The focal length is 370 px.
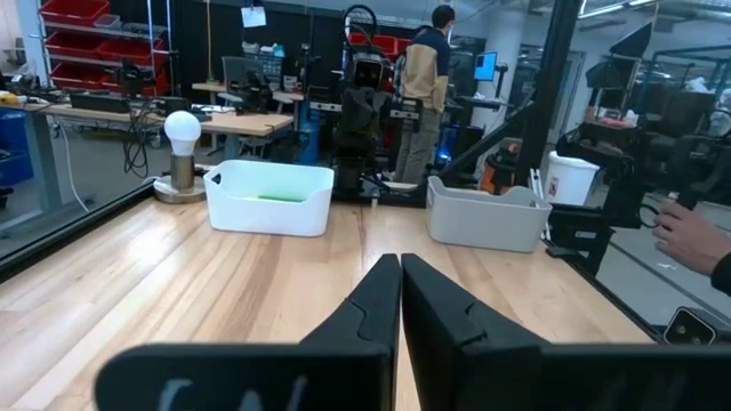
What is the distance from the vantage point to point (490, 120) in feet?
11.81

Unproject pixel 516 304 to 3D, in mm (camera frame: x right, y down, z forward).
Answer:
(188, 121, 468)

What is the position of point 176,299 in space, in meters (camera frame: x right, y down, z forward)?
(-0.208, 0.098, 0.398)

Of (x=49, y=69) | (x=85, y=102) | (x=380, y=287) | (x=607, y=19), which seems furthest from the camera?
(x=607, y=19)

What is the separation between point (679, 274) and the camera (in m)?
2.67

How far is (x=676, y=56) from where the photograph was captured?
412.9cm

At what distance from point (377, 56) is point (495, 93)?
340.9 centimetres

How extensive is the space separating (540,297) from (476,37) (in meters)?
4.33

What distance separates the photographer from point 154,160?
272.7 centimetres

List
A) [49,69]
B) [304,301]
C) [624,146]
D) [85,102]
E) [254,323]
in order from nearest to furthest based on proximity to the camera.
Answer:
[254,323] → [304,301] → [624,146] → [85,102] → [49,69]

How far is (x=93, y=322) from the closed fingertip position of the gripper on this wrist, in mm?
374

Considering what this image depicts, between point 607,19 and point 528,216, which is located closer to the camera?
point 528,216

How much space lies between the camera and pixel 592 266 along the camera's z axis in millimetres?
816

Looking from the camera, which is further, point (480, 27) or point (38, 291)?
point (480, 27)

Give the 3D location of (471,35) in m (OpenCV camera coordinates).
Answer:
(1.159, -1.959, 4.163)

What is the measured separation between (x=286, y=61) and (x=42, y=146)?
8.709 feet

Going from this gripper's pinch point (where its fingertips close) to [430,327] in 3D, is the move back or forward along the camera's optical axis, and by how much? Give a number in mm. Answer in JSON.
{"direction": "back", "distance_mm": 35}

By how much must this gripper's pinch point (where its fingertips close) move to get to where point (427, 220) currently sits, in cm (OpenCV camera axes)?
(9.7, 0.2, 56.1)

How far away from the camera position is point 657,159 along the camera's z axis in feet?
2.37

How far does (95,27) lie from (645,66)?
6191mm

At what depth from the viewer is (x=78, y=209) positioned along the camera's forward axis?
2.43 metres

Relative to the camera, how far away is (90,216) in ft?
1.74

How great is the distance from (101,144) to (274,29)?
2.25m

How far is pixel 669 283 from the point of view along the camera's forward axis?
7.688ft

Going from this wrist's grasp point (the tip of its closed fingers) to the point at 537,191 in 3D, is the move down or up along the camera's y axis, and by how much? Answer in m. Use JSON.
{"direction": "up", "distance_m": 0.054}

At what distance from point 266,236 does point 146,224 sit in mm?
184

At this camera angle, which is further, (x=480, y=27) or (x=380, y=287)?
(x=480, y=27)
